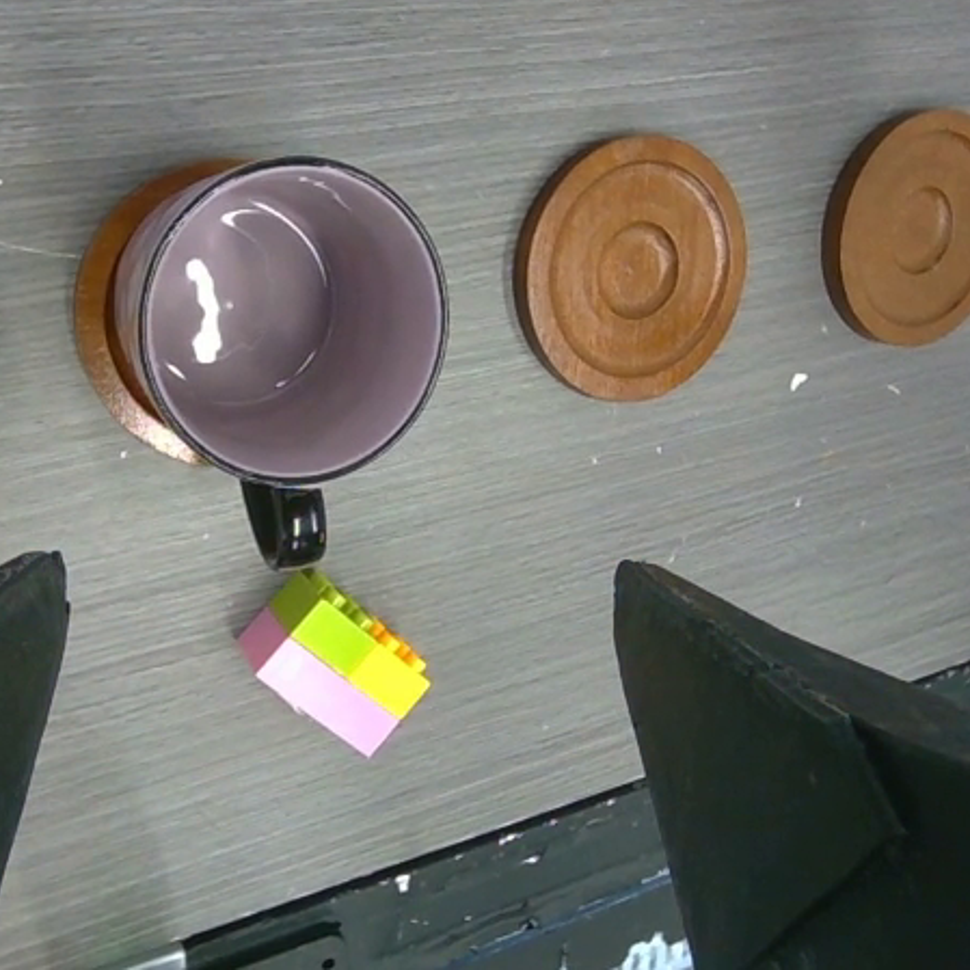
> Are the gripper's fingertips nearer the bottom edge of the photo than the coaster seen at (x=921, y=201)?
Yes
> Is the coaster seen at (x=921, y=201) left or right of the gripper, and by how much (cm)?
Right 27.2 cm
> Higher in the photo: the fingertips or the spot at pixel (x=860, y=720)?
The fingertips
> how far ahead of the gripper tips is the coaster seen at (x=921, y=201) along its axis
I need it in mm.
292 mm
